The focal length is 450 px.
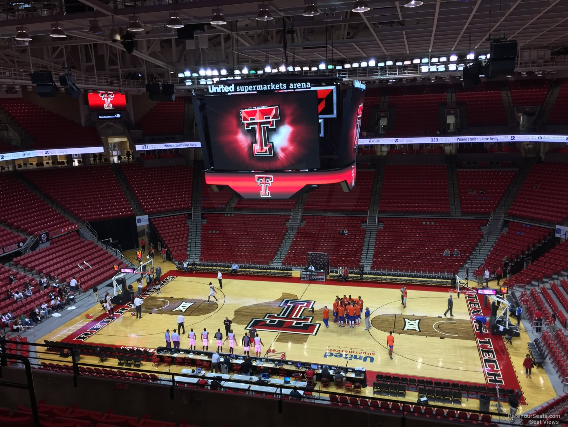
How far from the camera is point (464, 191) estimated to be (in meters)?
31.0

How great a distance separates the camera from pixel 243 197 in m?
12.9

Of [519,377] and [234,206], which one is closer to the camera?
[519,377]

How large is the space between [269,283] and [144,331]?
849 cm

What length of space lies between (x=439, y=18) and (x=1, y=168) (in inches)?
1184

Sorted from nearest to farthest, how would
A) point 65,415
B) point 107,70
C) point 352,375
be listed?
1. point 65,415
2. point 352,375
3. point 107,70

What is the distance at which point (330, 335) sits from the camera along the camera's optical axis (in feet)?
62.2

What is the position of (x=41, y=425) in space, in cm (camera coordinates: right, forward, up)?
(-371, 689, -324)

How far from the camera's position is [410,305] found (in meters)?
22.2

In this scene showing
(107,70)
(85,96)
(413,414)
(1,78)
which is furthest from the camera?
(85,96)

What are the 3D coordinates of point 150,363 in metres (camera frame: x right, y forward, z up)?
(-5.02, 16.98, -5.65)

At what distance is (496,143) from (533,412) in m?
25.8

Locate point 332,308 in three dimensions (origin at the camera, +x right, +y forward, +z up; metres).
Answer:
(2.35, 22.03, -4.65)

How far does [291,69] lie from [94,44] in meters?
13.5

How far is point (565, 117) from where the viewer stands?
29500 millimetres

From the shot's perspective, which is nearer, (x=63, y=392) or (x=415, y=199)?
(x=63, y=392)

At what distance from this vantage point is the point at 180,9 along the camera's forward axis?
37.7ft

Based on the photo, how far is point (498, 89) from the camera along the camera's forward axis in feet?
118

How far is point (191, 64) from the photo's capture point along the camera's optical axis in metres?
29.9

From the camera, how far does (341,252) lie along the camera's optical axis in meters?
28.6

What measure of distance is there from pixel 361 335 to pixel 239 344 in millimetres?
5099

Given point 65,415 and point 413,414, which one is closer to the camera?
point 65,415

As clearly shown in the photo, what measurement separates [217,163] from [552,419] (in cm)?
959
